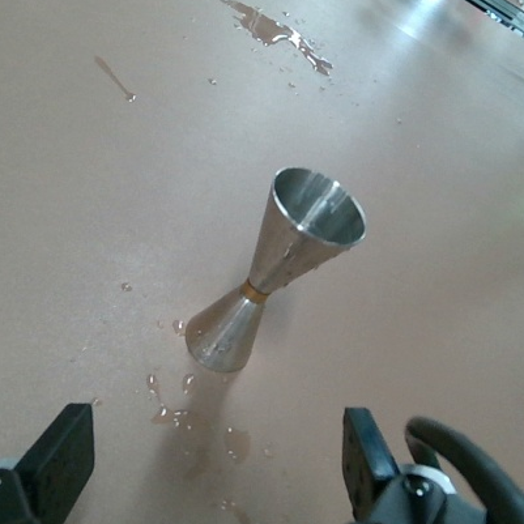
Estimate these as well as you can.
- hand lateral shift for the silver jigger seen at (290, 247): 28 mm to the right
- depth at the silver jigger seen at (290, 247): 216 mm
